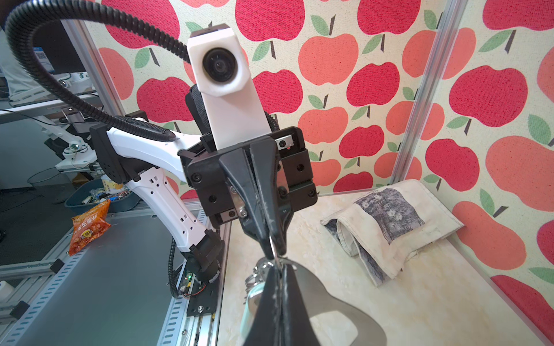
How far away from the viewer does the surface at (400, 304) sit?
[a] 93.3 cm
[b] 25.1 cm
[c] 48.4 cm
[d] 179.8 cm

[c]

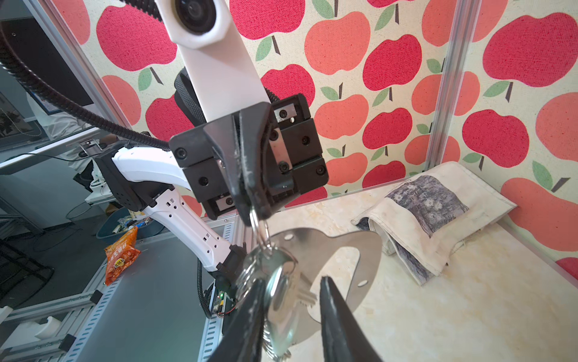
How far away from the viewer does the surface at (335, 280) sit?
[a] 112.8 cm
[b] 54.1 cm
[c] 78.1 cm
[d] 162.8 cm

[b]

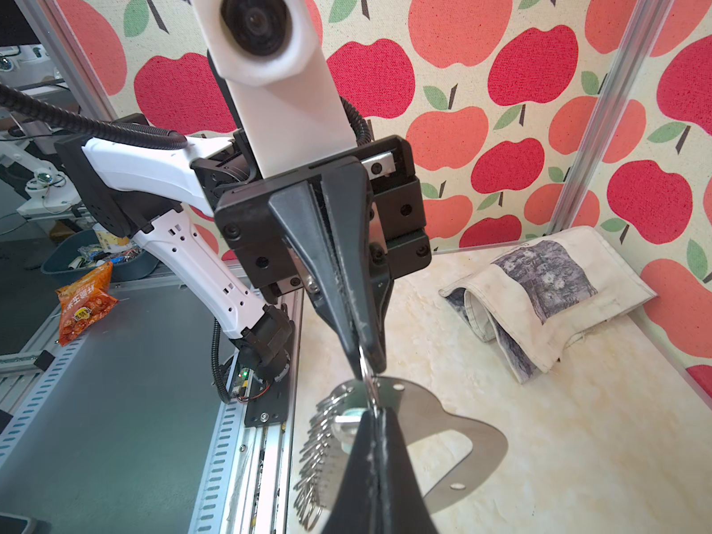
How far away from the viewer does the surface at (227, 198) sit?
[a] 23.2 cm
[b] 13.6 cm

[b]

